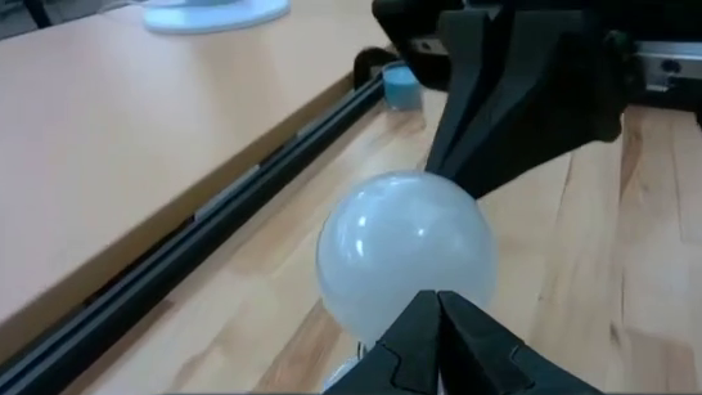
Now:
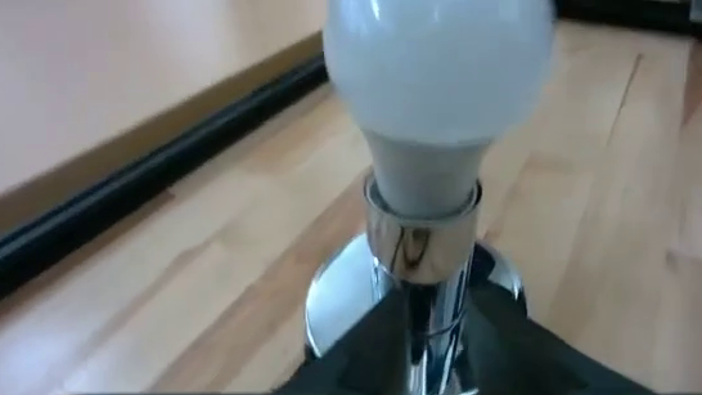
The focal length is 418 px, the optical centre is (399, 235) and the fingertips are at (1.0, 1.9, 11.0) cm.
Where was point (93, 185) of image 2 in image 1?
[105, 299]
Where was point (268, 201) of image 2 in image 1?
[259, 302]
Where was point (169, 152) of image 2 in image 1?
[169, 258]
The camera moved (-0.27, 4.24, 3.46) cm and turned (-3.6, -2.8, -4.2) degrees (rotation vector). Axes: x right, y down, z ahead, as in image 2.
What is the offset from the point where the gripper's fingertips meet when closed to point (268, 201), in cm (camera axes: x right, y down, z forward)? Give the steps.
Same point in image 1: (259, 302)
Lens distortion: small
Without the rotation = (259, 302) rotated by (3.6, 2.8, 4.2) degrees = (279, 265)
Parallax in y = 265 - 201 = 64 px
Pixels from centre = 265 - 235 = 30 px
Depth = (focal length * move down - pixels from centre * move ahead) / parallax = (418 * 4.24 - 30 * 3.46) / 64 = (1772.32 - 103.8) / 64 = 1668.52 / 64 = 26.1 cm
Right of the camera = (x - centre x) * depth / focal length = (268 - 399) * 26.1 / 418 = -8.2 cm
Down from the camera = (y - centre y) * depth / focal length = (201 - 235) * 26.1 / 418 = -2.1 cm
Offset = (right, down, depth) - fingertips = (-8.2, -2.1, 26.1) - (1.0, 1.9, 11.0) = (-9.2, -4.0, 15.1) cm
Would closing now pinch that exact spot? no
